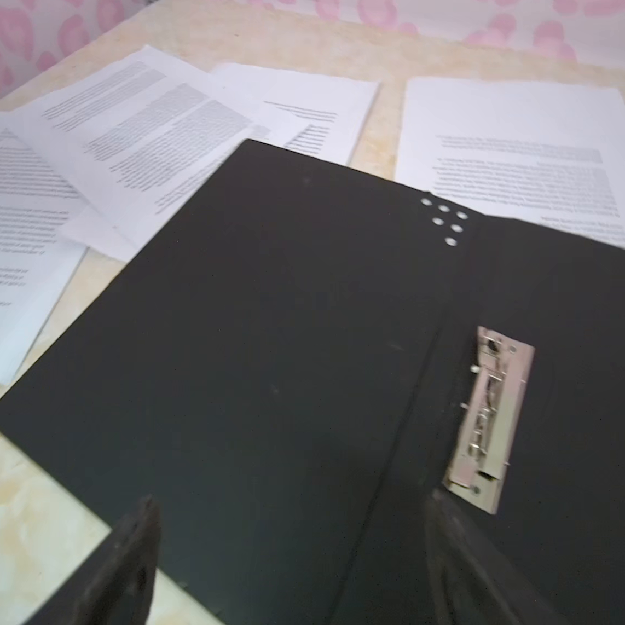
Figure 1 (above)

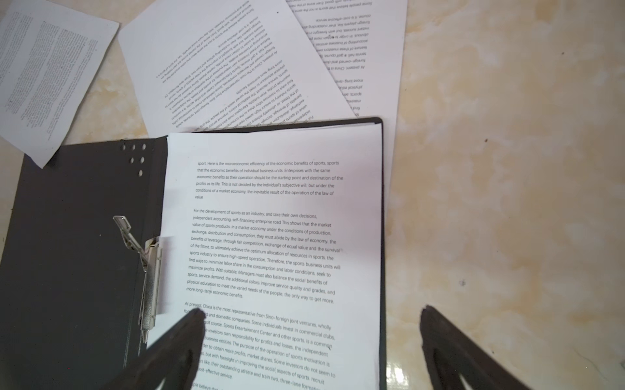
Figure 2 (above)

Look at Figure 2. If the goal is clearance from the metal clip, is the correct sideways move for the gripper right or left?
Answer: right
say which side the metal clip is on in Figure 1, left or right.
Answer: right
